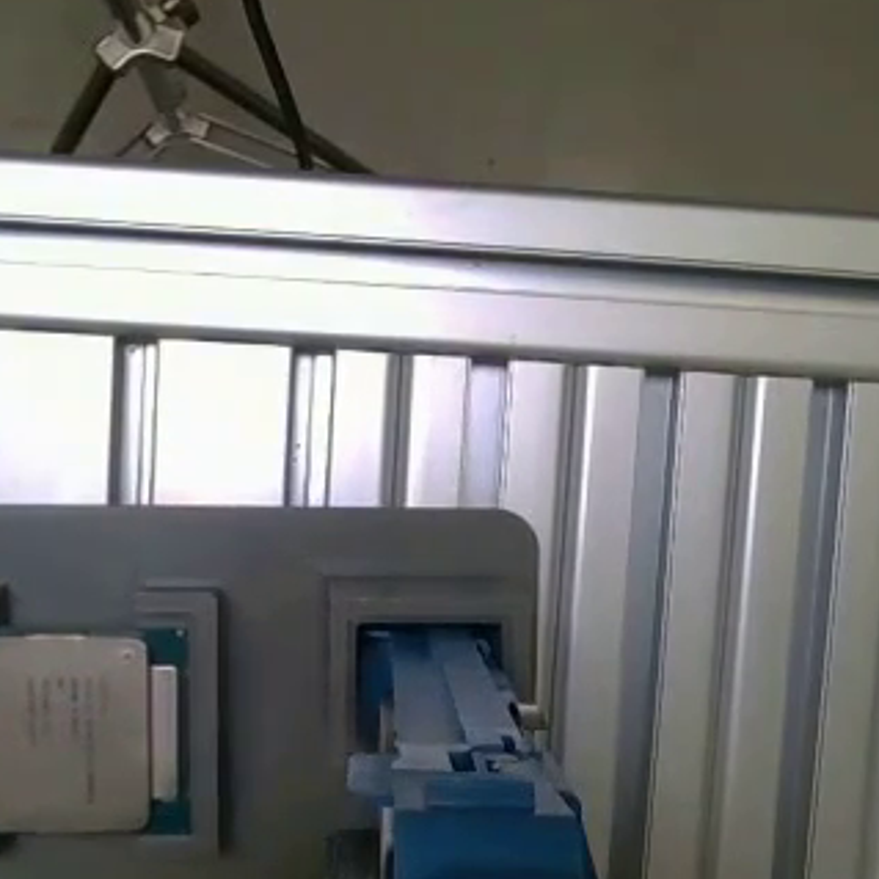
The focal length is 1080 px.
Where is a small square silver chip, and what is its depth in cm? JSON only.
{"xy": [56, 704], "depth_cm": 22.5}
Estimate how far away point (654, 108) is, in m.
1.068
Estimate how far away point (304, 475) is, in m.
0.246
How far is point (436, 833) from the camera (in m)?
0.114
